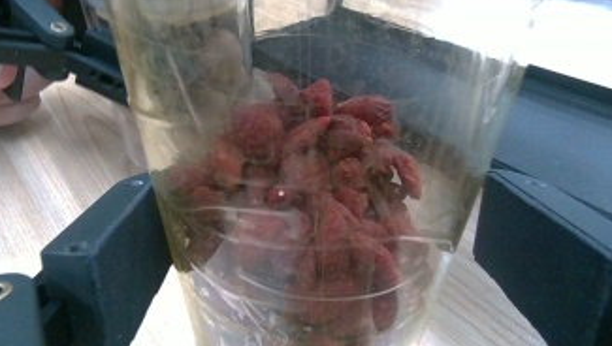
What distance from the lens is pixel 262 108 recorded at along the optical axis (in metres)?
0.067

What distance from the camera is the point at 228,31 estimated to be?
0.062m

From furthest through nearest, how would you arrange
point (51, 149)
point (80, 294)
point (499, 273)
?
point (51, 149), point (499, 273), point (80, 294)

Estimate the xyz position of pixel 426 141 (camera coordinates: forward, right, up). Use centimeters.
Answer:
(7.2, 2.1, 0.5)

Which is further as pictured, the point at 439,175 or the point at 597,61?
the point at 597,61

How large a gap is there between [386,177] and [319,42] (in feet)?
0.086

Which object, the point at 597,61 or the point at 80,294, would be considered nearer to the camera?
the point at 80,294

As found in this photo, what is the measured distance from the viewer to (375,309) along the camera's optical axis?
8.4cm

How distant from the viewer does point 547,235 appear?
78mm

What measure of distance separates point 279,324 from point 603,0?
326.1cm

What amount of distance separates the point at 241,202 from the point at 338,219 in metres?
0.017

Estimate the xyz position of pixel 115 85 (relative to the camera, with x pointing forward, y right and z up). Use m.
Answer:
(0.188, -0.089, 0.041)

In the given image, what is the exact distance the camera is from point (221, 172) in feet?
0.235

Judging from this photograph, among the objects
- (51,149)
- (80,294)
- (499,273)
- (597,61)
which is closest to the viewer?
(80,294)

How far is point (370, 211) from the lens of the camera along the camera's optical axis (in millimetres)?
74

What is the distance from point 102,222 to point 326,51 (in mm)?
49

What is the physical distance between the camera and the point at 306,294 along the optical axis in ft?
0.262

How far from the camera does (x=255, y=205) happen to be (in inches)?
2.90

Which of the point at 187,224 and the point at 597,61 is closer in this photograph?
the point at 187,224

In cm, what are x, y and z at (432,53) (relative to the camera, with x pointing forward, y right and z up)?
(6.3, 1.9, 1.8)

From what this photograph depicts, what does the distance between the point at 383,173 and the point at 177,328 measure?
107 millimetres

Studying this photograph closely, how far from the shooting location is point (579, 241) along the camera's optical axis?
72 mm
